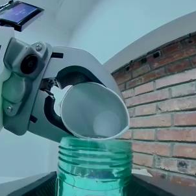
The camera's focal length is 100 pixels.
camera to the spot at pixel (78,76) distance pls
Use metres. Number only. 0.128
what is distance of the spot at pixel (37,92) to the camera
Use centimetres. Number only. 10.7
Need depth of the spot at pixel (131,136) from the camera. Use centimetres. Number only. 44.2
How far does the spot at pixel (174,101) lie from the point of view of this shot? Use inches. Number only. 13.6
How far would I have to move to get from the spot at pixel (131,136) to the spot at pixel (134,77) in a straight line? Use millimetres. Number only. 322
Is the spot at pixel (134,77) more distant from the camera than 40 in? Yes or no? No
